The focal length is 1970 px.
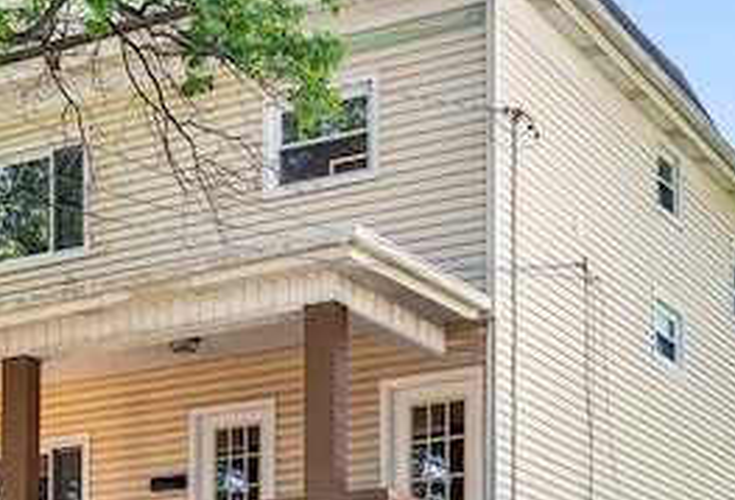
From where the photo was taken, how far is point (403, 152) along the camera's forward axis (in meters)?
19.0

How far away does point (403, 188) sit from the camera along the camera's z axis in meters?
18.9

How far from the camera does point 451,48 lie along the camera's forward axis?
18805 mm

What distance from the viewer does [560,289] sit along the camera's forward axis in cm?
1955

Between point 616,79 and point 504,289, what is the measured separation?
389 centimetres

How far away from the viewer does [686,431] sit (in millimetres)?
22741

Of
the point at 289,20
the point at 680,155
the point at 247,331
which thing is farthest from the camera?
the point at 680,155

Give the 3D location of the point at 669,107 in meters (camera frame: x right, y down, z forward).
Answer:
(3.35, -1.59, 22.11)

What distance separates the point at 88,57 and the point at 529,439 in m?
6.59

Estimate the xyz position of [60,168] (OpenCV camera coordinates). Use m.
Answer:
(-3.35, -0.88, 21.37)

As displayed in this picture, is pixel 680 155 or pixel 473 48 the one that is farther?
pixel 680 155

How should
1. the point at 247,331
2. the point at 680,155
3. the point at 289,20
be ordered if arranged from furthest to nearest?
the point at 680,155
the point at 247,331
the point at 289,20

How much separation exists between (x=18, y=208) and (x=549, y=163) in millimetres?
6072

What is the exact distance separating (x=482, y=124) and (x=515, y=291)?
62.7 inches

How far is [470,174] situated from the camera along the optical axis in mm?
18487

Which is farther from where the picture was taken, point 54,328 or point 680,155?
point 680,155

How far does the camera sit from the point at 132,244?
20530 mm

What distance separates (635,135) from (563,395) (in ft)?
12.7

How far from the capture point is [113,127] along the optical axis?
2094 centimetres

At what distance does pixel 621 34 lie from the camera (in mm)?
20444

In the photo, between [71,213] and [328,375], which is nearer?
[328,375]

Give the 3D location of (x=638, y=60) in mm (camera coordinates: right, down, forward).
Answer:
(2857, -2008, 20963)

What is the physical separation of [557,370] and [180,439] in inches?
154
